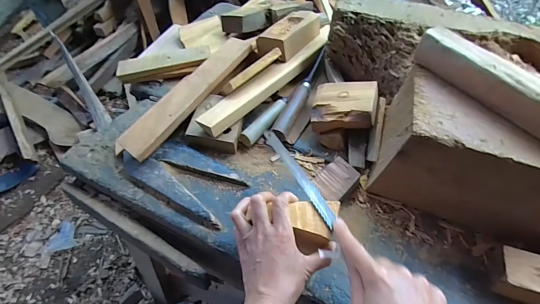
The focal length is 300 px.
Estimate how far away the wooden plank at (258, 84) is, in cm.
59.5
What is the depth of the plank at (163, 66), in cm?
66.4
